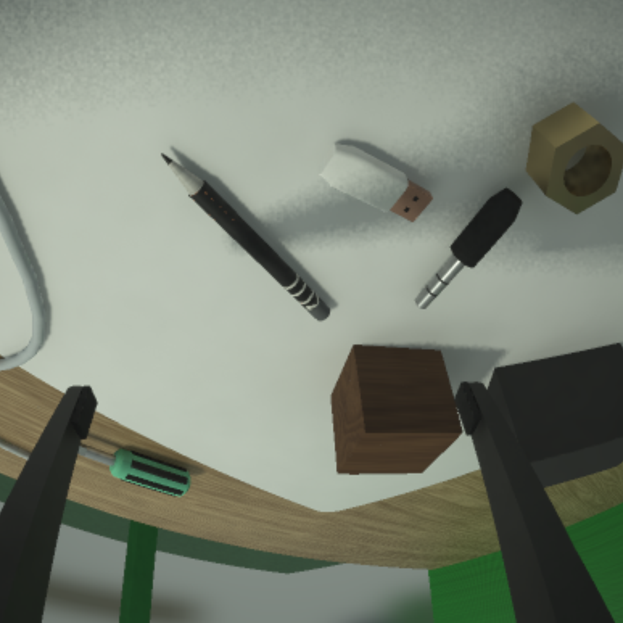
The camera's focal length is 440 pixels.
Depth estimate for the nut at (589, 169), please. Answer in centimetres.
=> around 13.6 cm
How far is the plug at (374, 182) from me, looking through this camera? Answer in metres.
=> around 0.137 m
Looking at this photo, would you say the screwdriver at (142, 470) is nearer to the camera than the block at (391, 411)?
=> no
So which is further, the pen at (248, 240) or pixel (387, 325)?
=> pixel (387, 325)
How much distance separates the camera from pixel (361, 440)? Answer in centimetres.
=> around 18.6 cm
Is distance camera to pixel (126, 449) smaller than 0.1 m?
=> no
